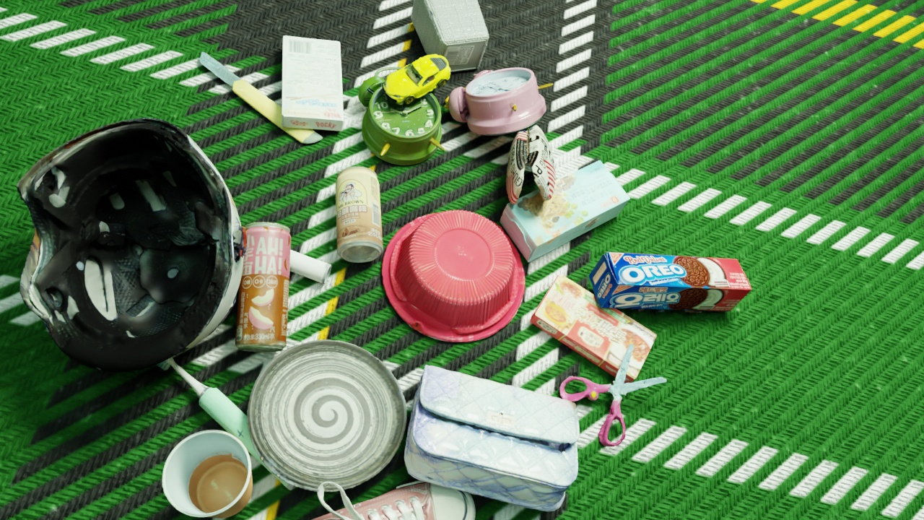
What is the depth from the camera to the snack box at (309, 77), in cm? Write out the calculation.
Edges: (312, 38), (312, 129)
Actual size parallel to the image plane ≈ 13.2 cm
Size in pixels = 129 − 38 = 91 px
Focal length ≈ 660 px
Depth = focal length × actual size / size in pixels = 660 × 13.2 / 91 = 95.7 cm
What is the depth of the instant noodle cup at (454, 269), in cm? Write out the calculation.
Edges: (381, 276), (525, 276)
Actual size parallel to the image plane ≈ 18.5 cm
Size in pixels = 525 − 381 = 144 px
Depth = focal length × actual size / size in pixels = 660 × 18.5 / 144 = 84.8 cm
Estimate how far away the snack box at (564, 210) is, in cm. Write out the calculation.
Edges: (510, 237), (618, 183)
Actual size parallel to the image plane ≈ 17.0 cm
Size in pixels = √((618 − 510)² + (237 − 183)²) = 121 px
Depth = focal length × actual size / size in pixels = 660 × 17.0 / 121 = 92.7 cm
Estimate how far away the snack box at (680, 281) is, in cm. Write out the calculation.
Edges: (589, 278), (751, 286)
Actual size parallel to the image plane ≈ 21.8 cm
Size in pixels = √((751 − 589)² + (286 − 278)²) = 162 px
Depth = focal length × actual size / size in pixels = 660 × 21.8 / 162 = 88.8 cm
